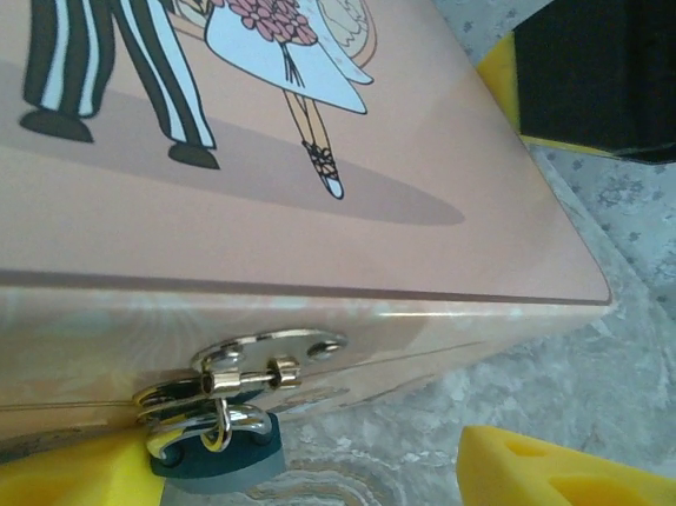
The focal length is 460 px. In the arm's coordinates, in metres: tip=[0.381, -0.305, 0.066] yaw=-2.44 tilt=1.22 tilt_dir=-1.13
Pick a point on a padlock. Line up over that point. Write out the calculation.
Padlock: at (218, 460)
Spot straight below the gripper: (209, 500)
Gap right in the image ≈ -0.018 m
Gap up in the image ≈ -0.004 m
Image right, in the arm's axes = (cos(yaw), sin(yaw)) = (cos(-2.44), sin(-2.44)) = (-0.764, -0.645)
Image up, in the arm's axes = (-sin(yaw), cos(yaw)) = (0.645, -0.764)
Move = gap right × image right + gap up × image up = -0.018 × (-0.764, -0.645) + (-0.004) × (0.645, -0.764) = (0.011, 0.015) m
Goal = tip + move = (0.381, -0.305) + (0.011, 0.015) = (0.392, -0.290) m
Distance to move = √(0.011² + 0.015²) = 0.019 m
Already lined up (within 0.02 m)? 0.019 < 0.02, so yes
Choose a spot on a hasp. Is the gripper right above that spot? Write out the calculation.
Hasp: at (265, 354)
Spot straight below the gripper: (209, 500)
Gap right in the image ≈ -0.024 m, after correcting for the viewing angle (in raw pixels, the point is right of the landing spot)
Gap up in the image ≈ 0.004 m
Image right, in the arm's axes = (cos(yaw), sin(yaw)) = (cos(-2.44), sin(-2.44)) = (-0.764, -0.645)
Image up, in the arm's axes = (-sin(yaw), cos(yaw)) = (0.645, -0.764)
Move = gap right × image right + gap up × image up = -0.024 × (-0.764, -0.645) + 0.004 × (0.645, -0.764) = (0.021, 0.012) m
Goal = tip + move = (0.381, -0.305) + (0.021, 0.012) = (0.402, -0.293) m
Distance to move = √(0.021² + 0.012²) = 0.024 m
Lined up (within 0.02 m)? 0.024 ≥ 0.02, so no
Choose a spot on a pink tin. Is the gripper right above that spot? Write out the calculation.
Pink tin: at (277, 242)
Spot straight below the gripper: (209, 500)
Gap right in the image ≈ -0.032 m, after correcting for the viewing angle (in raw pixels, the point is right of the landing spot)
Gap up in the image ≈ 0.012 m
Image right, in the arm's axes = (cos(yaw), sin(yaw)) = (cos(-2.44), sin(-2.44)) = (-0.764, -0.645)
Image up, in the arm's axes = (-sin(yaw), cos(yaw)) = (0.645, -0.764)
Move = gap right × image right + gap up × image up = -0.032 × (-0.764, -0.645) + 0.012 × (0.645, -0.764) = (0.032, 0.011) m
Goal = tip + move = (0.381, -0.305) + (0.032, 0.011) = (0.413, -0.294) m
Distance to move = √(0.032² + 0.011²) = 0.034 m
Lined up (within 0.02 m)? 0.034 ≥ 0.02, so no
